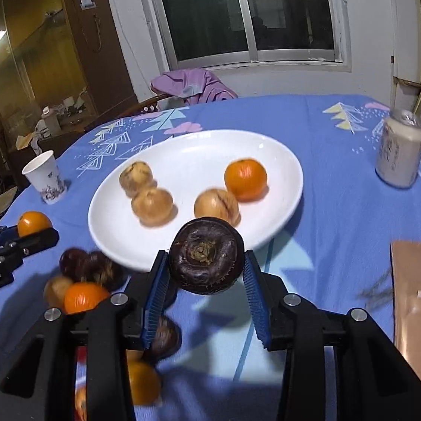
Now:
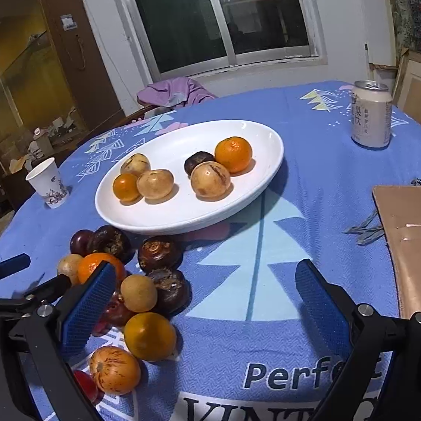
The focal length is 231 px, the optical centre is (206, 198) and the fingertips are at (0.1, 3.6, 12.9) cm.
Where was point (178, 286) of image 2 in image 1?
[167, 335]
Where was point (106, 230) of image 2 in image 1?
[96, 256]
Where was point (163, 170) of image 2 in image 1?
[161, 190]
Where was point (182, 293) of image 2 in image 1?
[171, 342]
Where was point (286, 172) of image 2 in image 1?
[301, 206]
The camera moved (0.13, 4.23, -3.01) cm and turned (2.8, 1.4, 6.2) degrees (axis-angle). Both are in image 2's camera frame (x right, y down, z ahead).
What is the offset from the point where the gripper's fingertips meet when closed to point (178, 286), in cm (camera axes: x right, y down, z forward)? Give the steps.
Same point in image 1: (167, 335)
Lens distortion: too large to triangulate
Depth by eye ≈ 17.2 cm
Right of the camera ≈ -2.2 cm
Down from the camera ≈ 6.9 cm
From the fingertips = (right, down, depth) − fingertips = (-2.2, 6.9, 17.2) − (0.1, 3.6, 12.9) = (-2.3, 3.3, 4.3) cm
If I closed now, would that point be between the fingertips? no
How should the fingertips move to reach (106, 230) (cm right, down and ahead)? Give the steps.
Same point in image 1: (96, 256)
Lens distortion: too large to triangulate
Depth by eye ≈ 22.1 cm
Right of the camera ≈ -10.3 cm
Down from the camera ≈ 3.3 cm
From the fingertips = (right, down, depth) − fingertips = (-10.3, 3.3, 22.1) − (0.1, 3.6, 12.9) = (-10.4, -0.3, 9.2) cm
If I closed now, would that point be between the fingertips? no
